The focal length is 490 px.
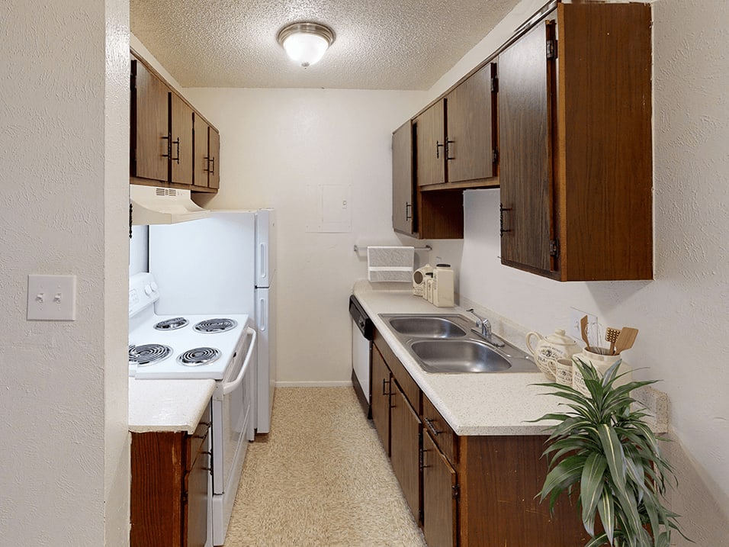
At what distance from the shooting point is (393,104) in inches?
162

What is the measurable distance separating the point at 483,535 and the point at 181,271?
2.39 m

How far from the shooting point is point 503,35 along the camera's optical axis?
262cm

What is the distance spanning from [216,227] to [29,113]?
1.88 meters

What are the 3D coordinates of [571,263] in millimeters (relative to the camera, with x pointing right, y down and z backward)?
(637, -31, -1504)

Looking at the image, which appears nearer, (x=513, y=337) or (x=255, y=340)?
(x=513, y=337)

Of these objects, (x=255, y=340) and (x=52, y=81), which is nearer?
(x=52, y=81)

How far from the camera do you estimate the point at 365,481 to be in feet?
8.98

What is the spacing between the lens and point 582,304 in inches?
74.6

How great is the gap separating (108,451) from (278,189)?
3.01 m

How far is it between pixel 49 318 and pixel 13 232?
0.24m

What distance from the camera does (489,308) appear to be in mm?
2877

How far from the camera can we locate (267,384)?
129 inches

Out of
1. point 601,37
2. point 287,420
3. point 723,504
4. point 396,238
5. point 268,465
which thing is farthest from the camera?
point 396,238

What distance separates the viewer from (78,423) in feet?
4.22

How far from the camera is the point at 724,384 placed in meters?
1.24

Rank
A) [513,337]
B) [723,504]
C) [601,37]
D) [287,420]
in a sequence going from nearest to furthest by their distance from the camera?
[723,504] < [601,37] < [513,337] < [287,420]

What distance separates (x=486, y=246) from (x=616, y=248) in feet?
4.71

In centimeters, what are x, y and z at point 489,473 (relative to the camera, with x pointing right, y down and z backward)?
(39, 62, -151)

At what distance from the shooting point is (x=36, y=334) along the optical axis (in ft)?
4.22

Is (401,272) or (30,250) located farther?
(401,272)

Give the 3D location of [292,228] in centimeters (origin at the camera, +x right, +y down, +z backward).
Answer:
(-61, -38, -412)

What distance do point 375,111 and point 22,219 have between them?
3.24 metres
